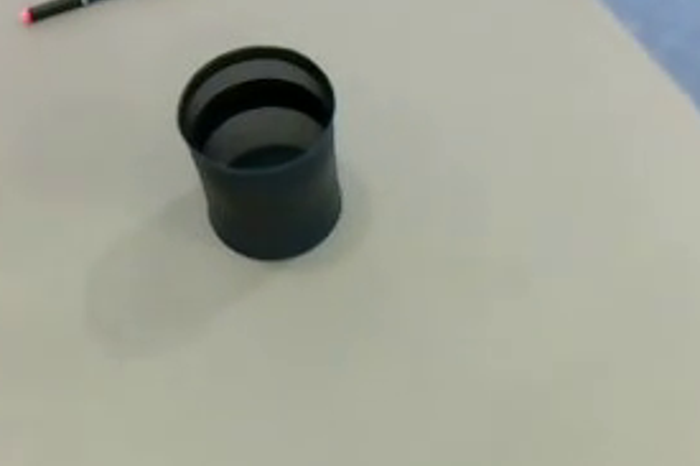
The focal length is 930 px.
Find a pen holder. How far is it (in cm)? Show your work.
Location: (255, 110)
Opposite edges: (253, 48), (265, 257)
Apparent size = √((265 - 253)² + (257 - 48)²) = 209 px
Real size ≈ 12.0 cm
Distance from the camera = focal length · real size / apparent size = 930 · 12.0 / 209 = 53.4 cm
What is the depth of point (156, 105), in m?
0.594
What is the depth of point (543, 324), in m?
0.516
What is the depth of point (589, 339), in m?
0.510
